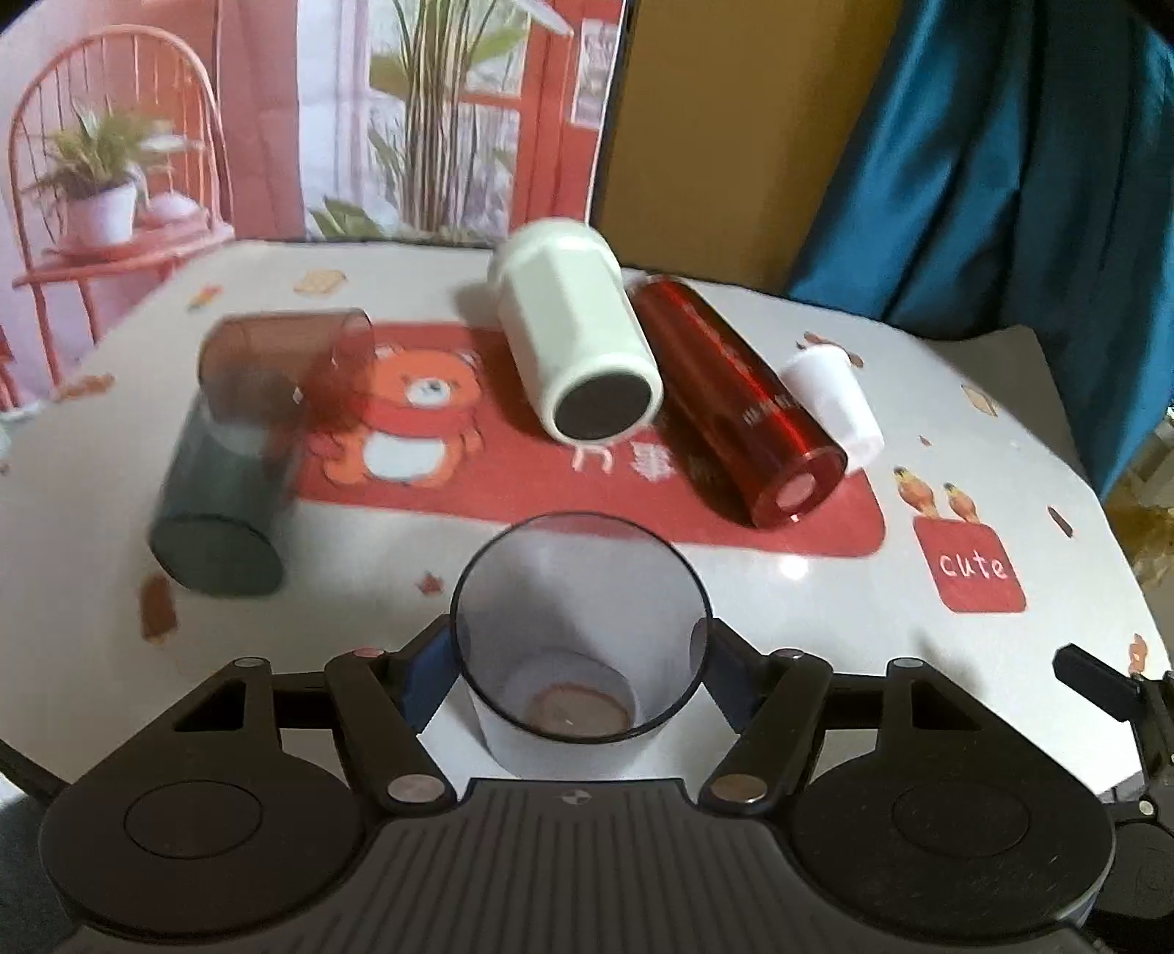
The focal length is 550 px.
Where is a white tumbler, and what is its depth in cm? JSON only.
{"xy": [585, 362], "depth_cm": 26.8}
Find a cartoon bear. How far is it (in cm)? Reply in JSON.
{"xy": [417, 398], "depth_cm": 32.8}
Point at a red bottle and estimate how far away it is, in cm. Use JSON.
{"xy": [784, 465], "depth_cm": 26.0}
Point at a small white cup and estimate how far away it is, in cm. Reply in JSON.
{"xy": [821, 379], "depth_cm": 31.6}
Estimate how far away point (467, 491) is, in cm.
28.3
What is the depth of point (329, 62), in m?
0.447
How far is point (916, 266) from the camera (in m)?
0.465
